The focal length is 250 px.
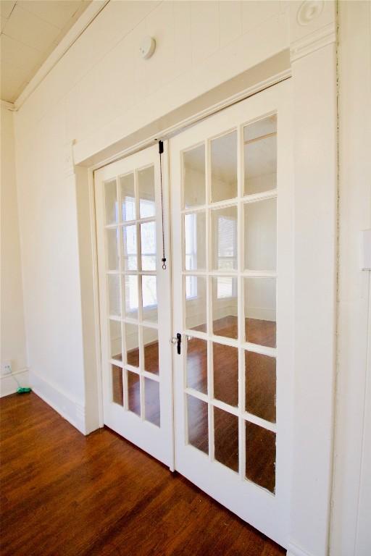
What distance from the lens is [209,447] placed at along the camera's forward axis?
1489mm

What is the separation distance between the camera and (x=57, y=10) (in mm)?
1684

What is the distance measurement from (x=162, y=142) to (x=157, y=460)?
7.07ft

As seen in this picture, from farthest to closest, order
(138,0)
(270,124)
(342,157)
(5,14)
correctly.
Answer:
(5,14) > (138,0) > (270,124) > (342,157)

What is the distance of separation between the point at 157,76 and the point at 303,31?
2.55 feet

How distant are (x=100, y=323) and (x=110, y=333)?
14cm

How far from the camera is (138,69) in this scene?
4.80 ft

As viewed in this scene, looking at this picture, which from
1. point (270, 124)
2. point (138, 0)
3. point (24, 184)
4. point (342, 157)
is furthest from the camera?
point (24, 184)

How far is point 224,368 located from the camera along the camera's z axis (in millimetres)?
1416

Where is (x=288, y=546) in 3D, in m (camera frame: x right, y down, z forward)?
(0.45, 1.16, 1.09)

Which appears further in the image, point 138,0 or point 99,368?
point 99,368

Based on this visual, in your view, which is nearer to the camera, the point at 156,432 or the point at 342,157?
the point at 342,157

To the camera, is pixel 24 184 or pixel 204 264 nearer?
pixel 204 264

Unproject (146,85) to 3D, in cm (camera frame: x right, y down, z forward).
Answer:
(-22, -110, 143)

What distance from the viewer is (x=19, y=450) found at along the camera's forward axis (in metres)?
1.93

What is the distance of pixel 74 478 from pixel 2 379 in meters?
1.70

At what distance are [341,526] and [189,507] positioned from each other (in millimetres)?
825

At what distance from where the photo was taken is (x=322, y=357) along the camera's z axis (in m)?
0.95

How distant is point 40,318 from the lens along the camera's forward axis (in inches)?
104

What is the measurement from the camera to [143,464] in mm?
1769

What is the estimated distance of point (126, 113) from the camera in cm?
153

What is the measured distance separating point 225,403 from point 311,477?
0.50m

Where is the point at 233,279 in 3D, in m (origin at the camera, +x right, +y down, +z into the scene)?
(0.25, 0.01, 1.32)
